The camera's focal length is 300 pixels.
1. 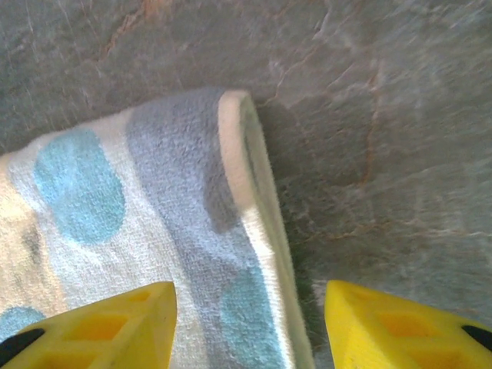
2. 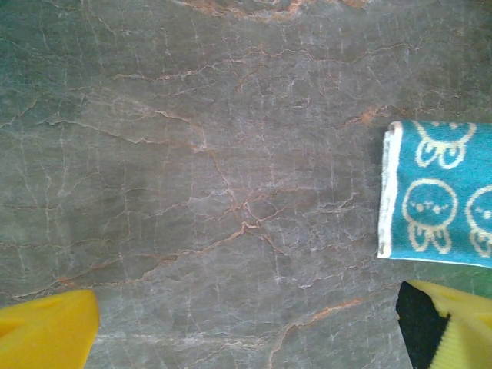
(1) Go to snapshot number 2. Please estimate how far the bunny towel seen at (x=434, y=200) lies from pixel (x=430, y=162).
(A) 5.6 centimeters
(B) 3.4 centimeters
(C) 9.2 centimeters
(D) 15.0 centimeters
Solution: B
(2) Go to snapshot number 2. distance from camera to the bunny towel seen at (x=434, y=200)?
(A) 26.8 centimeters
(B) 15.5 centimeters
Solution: A
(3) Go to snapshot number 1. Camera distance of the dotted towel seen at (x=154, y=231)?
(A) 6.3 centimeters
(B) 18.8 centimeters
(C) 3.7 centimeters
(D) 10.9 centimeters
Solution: D
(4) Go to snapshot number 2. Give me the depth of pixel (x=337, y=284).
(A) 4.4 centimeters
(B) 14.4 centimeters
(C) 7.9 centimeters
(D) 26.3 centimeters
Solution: D
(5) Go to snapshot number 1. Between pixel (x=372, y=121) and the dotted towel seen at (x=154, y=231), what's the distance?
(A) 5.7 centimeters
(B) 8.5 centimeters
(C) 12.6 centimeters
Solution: B
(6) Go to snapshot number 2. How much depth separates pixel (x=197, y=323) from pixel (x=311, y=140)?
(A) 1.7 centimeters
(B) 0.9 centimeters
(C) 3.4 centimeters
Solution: C
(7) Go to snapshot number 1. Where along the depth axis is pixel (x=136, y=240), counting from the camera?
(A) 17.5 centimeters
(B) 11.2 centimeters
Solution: B
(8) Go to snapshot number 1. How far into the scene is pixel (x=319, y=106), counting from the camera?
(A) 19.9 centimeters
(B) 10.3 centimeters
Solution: B
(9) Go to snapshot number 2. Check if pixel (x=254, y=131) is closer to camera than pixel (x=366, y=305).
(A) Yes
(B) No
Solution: A
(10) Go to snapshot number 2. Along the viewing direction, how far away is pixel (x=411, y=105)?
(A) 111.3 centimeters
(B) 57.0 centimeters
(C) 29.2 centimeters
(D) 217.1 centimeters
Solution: C
